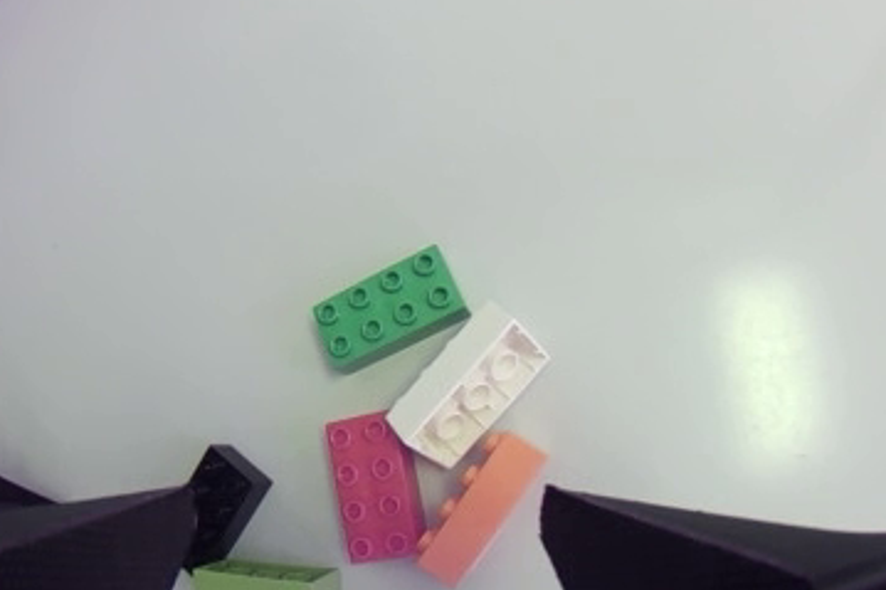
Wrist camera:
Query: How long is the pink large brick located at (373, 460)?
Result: 0.06 m
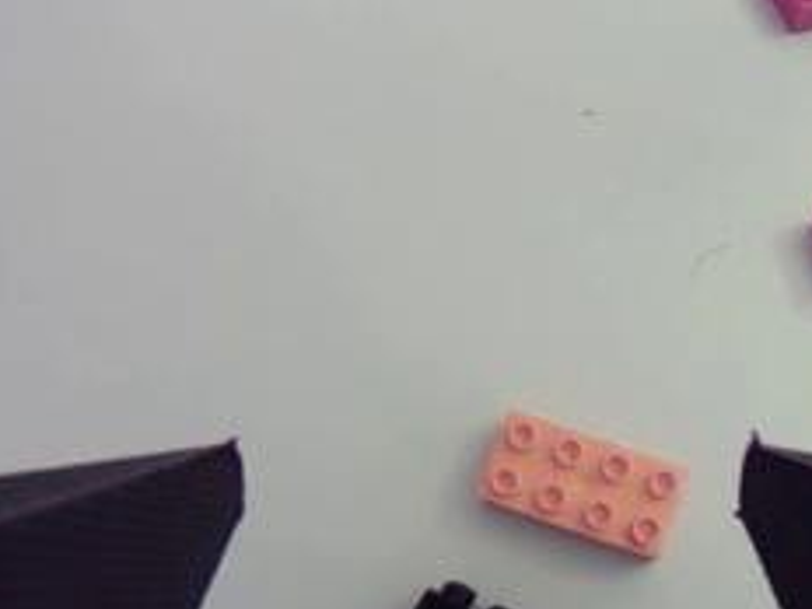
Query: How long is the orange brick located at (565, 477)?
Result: 0.06 m
